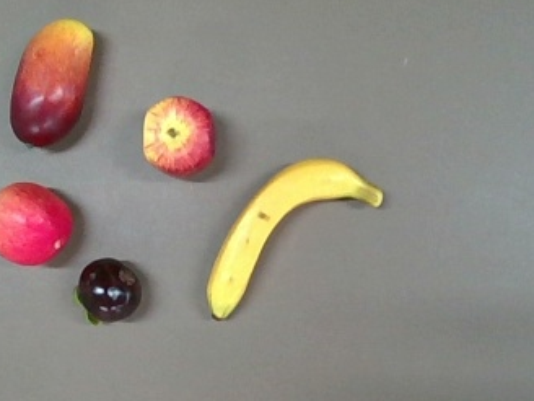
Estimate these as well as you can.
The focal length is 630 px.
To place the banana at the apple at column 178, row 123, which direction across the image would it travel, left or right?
Left
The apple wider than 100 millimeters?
No
